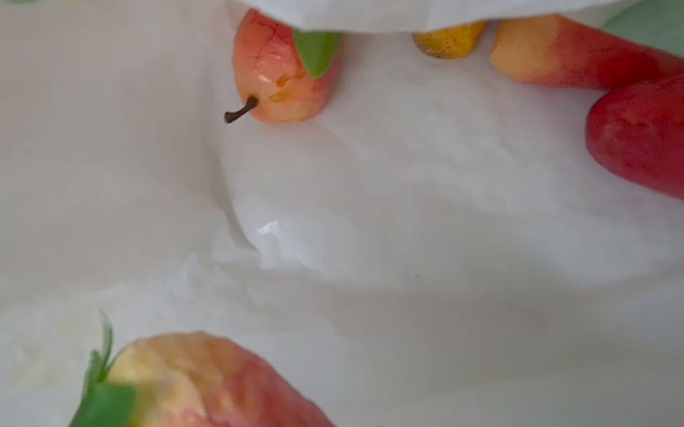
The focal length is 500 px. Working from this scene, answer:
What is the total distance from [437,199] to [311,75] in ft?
0.256

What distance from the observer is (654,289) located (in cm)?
22.5

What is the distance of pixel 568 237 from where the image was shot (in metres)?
0.233

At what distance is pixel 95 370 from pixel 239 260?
0.154 m

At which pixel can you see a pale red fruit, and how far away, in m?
[565,58], 0.241 m

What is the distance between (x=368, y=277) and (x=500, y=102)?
0.099 m

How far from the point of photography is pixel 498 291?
0.228 m

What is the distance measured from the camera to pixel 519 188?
0.241 m

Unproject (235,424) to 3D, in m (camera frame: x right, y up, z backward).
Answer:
(-0.016, -0.028, -0.072)

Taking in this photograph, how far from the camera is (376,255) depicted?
23.4 cm

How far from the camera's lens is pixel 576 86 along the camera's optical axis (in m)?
0.251

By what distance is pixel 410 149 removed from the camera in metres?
0.250

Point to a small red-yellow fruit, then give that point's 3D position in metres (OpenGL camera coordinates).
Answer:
[279,76], at (-0.030, 0.061, -0.233)

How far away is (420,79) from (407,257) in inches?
3.39

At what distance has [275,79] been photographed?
0.767ft

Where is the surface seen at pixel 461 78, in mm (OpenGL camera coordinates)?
(54, 62, -261)
